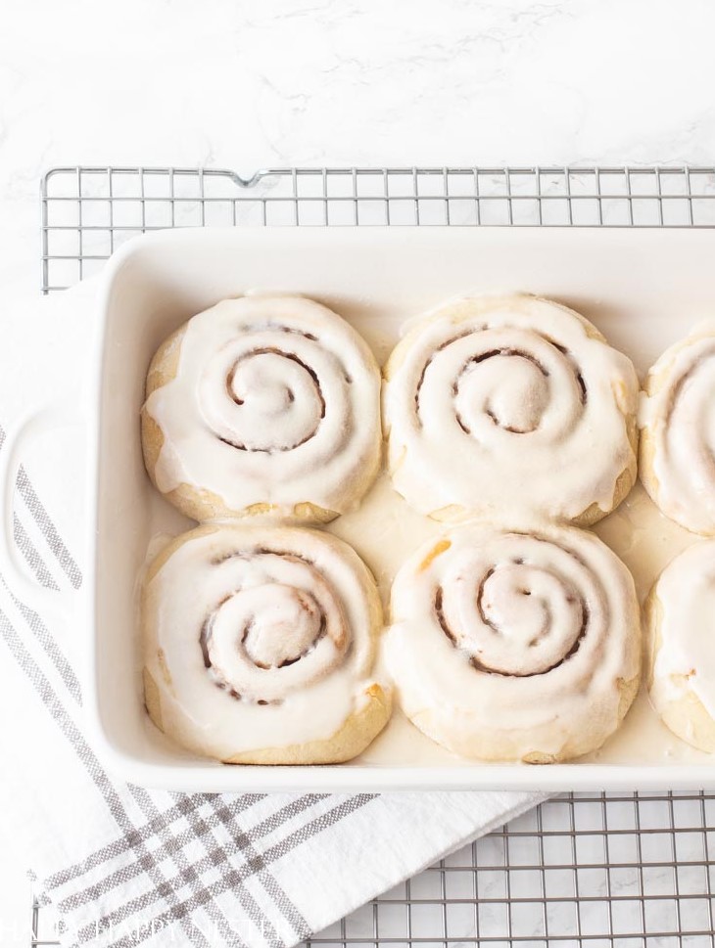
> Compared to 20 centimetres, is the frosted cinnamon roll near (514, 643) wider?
no
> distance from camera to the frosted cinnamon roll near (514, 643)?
634 millimetres
